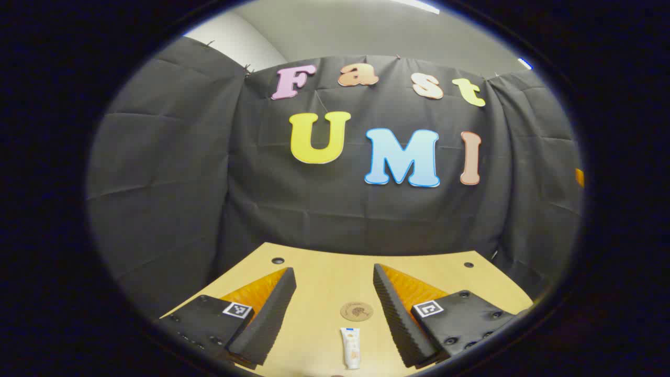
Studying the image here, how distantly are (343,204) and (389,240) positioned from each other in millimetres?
289

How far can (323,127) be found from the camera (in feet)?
2.43

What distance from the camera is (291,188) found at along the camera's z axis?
0.75 meters

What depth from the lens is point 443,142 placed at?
687 millimetres

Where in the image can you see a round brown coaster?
(356, 311)

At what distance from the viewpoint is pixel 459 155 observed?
68.6cm

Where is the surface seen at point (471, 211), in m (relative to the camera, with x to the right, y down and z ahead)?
(0.762, 0.133, 0.711)

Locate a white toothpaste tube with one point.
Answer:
(352,347)

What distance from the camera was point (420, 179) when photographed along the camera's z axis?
704mm

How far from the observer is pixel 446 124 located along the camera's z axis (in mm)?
677

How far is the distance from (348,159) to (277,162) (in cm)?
33.6

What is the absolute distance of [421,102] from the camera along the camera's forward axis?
0.69 m

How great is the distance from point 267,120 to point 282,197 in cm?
46.7

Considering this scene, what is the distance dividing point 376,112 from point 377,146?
199 mm

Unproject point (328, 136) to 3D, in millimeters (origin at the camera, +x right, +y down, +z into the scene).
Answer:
(-36, -285, 742)

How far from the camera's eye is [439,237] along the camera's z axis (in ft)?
2.33

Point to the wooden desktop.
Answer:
(324, 285)
